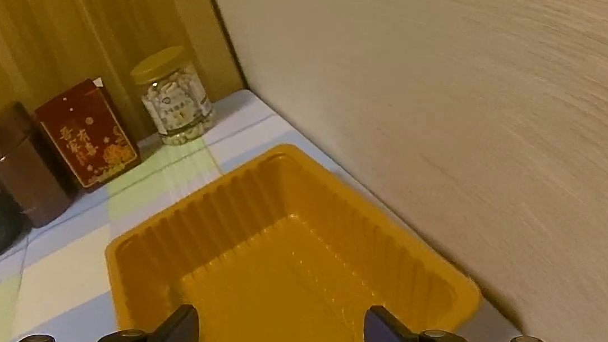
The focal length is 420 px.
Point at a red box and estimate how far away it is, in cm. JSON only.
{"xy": [86, 140], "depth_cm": 60.2}
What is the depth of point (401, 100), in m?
0.28
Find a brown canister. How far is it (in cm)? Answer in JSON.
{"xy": [22, 173], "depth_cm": 57.9}
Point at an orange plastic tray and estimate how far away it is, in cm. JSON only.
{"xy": [428, 257], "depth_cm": 25.8}
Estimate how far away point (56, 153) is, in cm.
63.4
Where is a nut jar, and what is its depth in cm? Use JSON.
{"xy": [173, 94], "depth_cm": 61.2}
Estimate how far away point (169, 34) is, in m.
0.66
